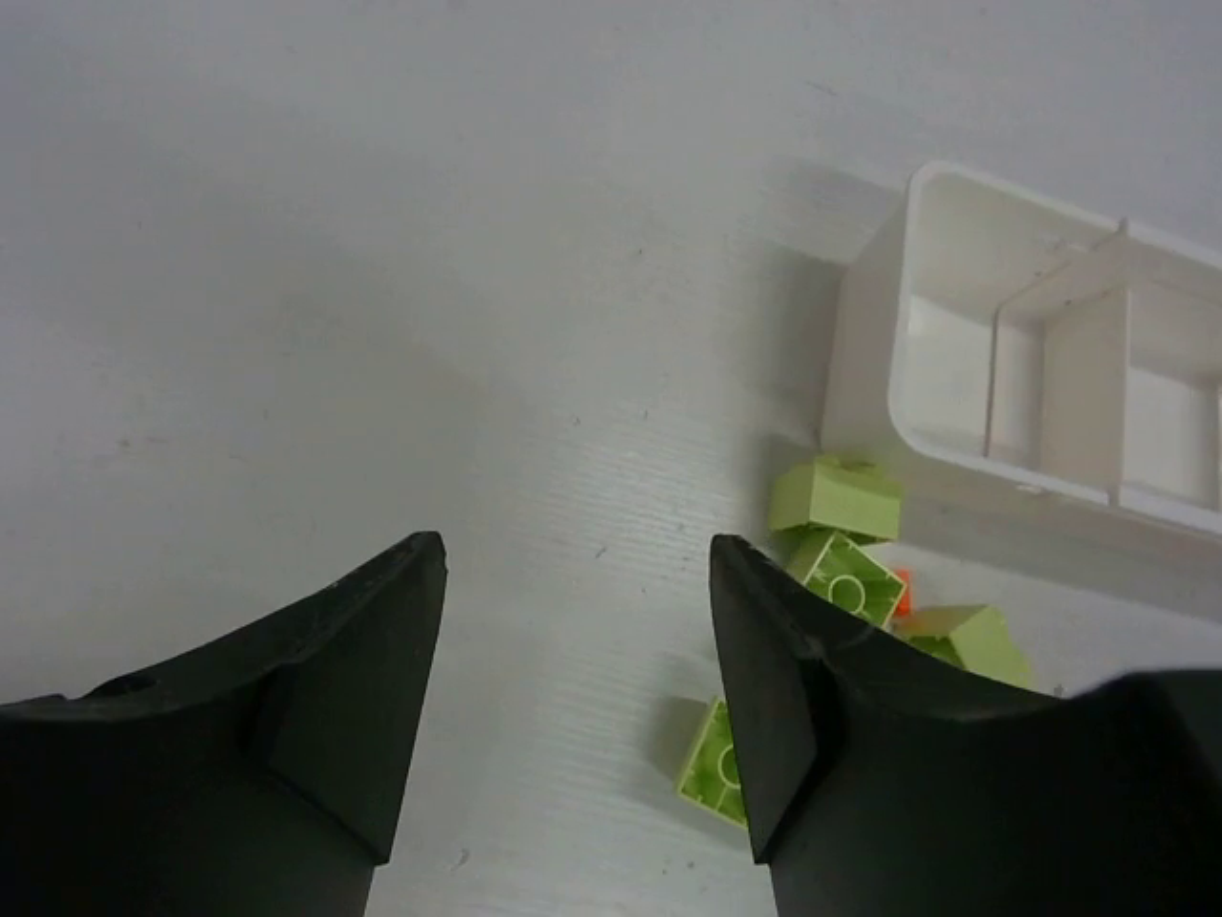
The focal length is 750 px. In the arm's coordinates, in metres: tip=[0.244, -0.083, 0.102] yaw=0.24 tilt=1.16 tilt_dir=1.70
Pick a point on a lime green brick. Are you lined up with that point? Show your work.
Lime green brick: at (842, 495)
Where the gripper would land if it went straight down: (528, 593)
Gap right in the picture ≈ 0.095 m
Gap up in the picture ≈ 0.029 m
Picture right, in the arm's axes = (cos(yaw), sin(yaw)) = (cos(0.24), sin(0.24)) = (0.971, 0.238)
Picture up, in the arm's axes = (-sin(yaw), cos(yaw)) = (-0.238, 0.971)
Move = gap right × picture right + gap up × picture up = 0.095 × (0.971, 0.238) + 0.029 × (-0.238, 0.971) = (0.085, 0.051) m
New position = tip + move = (0.244, -0.083) + (0.085, 0.051) = (0.329, -0.032) m
Length of the move = √(0.085² + 0.051²) = 0.099 m
Lined up (within 0.02 m)? 0.099 ≥ 0.02, so no
